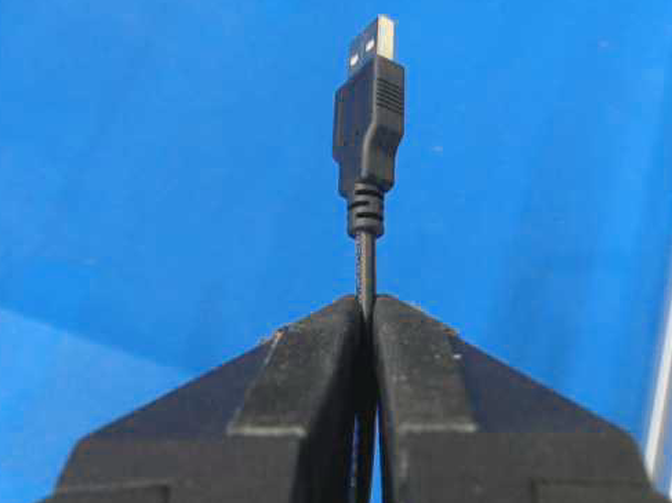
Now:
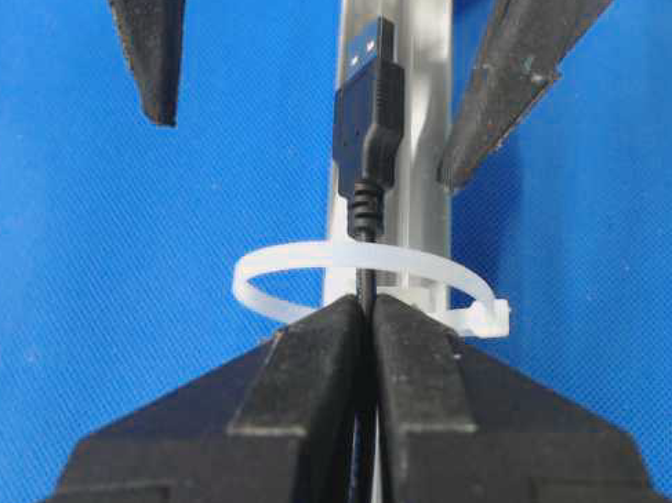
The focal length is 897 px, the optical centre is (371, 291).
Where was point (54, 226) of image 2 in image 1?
[461, 13]
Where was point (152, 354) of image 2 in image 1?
[541, 134]
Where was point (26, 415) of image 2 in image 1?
[429, 161]
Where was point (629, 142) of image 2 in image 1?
out of view
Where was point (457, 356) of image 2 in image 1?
on the gripper
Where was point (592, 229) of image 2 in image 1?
out of view
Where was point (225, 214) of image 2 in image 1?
[615, 31]
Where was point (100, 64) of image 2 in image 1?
out of view
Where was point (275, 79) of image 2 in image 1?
out of view
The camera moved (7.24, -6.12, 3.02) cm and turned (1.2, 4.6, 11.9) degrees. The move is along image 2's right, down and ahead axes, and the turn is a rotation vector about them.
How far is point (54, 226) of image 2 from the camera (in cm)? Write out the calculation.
Same point in image 1: (461, 13)
Lens distortion: small
Without the rotation = (461, 13) rotated by (-1.2, -4.6, -11.9) degrees = (332, 29)
Shift in x = 332 - 54 = 278 px
Pixels from centre = 332 - 371 = -39 px
Depth = (focal length * move right - pixels from centre * move ahead) / shift = (897 * 7.24 - (-39) * 3.02) / 278 = (6494.28 - (-117.78)) / 278 = 6612.06 / 278 = 23.8 cm
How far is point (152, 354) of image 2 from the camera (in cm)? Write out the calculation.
Same point in image 1: (541, 134)
Lens distortion: small
Without the rotation = (541, 134) rotated by (-1.2, -4.6, -11.9) degrees = (434, 131)
Shift in x = 434 - 152 = 282 px
Pixels from centre = 434 - 371 = 63 px
Depth = (focal length * move right - pixels from centre * move ahead) / shift = (897 * 7.24 - 63 * 3.02) / 282 = (6494.28 - 190.26) / 282 = 6304.02 / 282 = 22.4 cm
